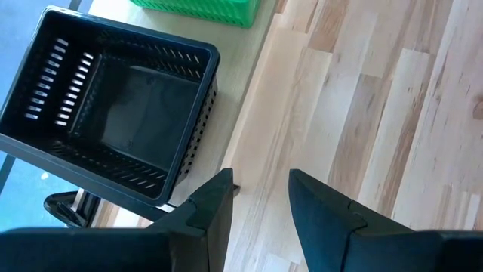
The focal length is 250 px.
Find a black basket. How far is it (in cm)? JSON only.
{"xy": [108, 106], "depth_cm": 23.5}
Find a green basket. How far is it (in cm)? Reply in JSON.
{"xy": [227, 11], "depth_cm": 20.3}
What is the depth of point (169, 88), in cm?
22.6
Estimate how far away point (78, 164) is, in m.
0.17
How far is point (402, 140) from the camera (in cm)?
32.1
